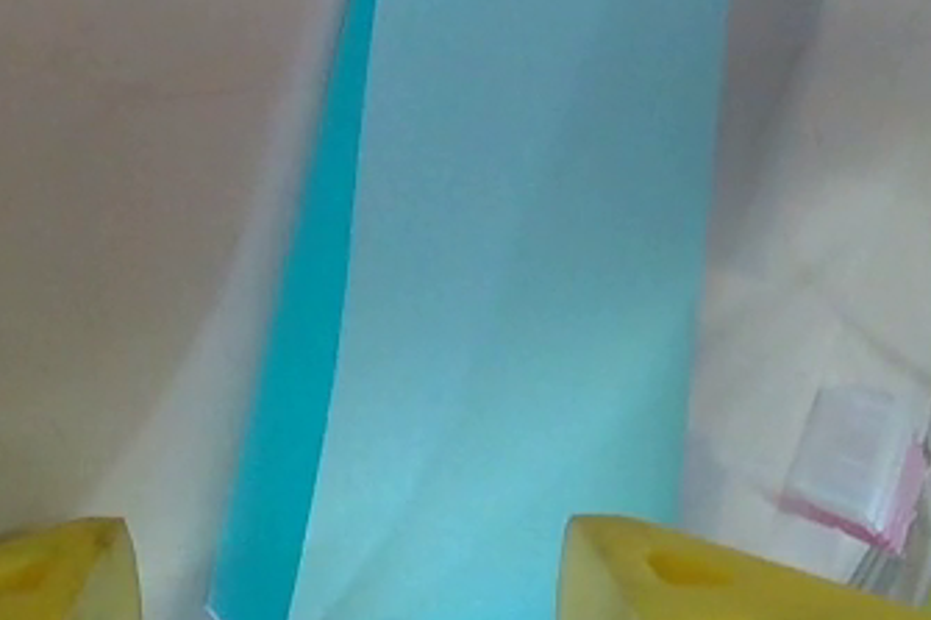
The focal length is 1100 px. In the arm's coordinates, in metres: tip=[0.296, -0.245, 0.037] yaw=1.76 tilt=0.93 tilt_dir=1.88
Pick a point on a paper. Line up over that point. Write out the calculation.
Paper: at (479, 368)
Going straight down, the gripper lands at: (180, 488)
Error right in the image: about 0.053 m
Error up in the image: about -0.011 m, ignoring height (the point only appears above the landing spot because of the viewpoint)
Image right, in the arm's axes = (cos(yaw), sin(yaw)) = (cos(1.76), sin(1.76)) = (-0.188, 0.982)
Image up, in the arm's axes = (-sin(yaw), cos(yaw)) = (-0.982, -0.188)
Move = error right * image right + error up * image up = 0.053 * (-0.188, 0.982) + (-0.011) * (-0.982, -0.188) = (0.001, 0.054) m
New position = tip + move = (0.296, -0.245) + (0.001, 0.054) = (0.297, -0.191) m
Length of the move = sqrt(0.001^2 + 0.054^2) = 0.054 m
Lined up already (within 0.02 m)? 0.054 >= 0.02, so no
